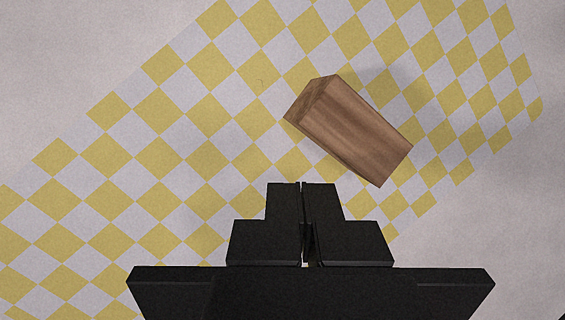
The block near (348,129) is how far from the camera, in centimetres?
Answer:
13.8 centimetres.
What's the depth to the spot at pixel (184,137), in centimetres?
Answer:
16.5 centimetres.
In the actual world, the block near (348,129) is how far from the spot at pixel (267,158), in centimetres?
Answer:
6.6 centimetres.
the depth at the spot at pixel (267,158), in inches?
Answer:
7.1 inches.
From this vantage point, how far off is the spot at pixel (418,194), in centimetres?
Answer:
21.5 centimetres.
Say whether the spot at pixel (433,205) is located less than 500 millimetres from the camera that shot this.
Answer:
Yes.
